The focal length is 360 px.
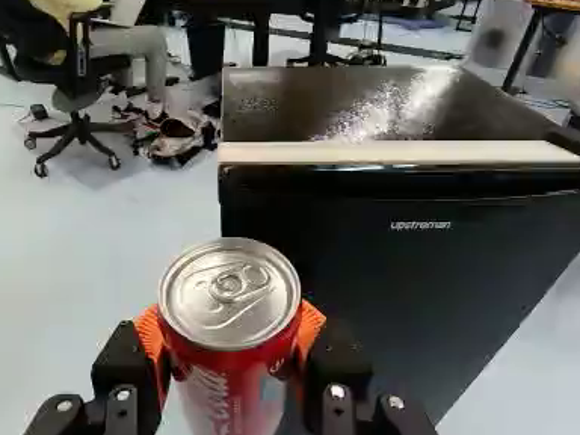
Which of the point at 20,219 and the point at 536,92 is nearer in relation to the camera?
the point at 20,219

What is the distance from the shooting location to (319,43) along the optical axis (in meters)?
2.691

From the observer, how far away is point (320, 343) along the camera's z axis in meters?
0.147

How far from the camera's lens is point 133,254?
137.8 cm

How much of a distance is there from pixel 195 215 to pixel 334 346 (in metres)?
1.557

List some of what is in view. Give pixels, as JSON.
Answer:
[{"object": "red can", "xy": [257, 366]}]

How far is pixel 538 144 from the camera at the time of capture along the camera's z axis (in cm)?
50.3

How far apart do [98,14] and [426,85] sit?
1574 mm

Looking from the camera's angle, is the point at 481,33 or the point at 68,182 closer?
the point at 68,182

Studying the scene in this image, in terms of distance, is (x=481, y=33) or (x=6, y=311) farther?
(x=481, y=33)

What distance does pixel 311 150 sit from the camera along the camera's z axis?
432mm

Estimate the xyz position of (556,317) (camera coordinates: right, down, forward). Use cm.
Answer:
(91.3, 35.4, 137.6)

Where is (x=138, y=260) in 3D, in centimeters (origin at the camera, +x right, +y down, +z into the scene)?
(-60.5, 17.0, 135.3)

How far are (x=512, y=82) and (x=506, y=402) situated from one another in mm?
2766

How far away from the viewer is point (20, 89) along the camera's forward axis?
290.7 centimetres

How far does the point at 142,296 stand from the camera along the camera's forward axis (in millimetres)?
1204

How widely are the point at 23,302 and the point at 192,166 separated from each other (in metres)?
1.131

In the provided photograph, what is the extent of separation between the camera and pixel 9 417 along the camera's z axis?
2.670 feet
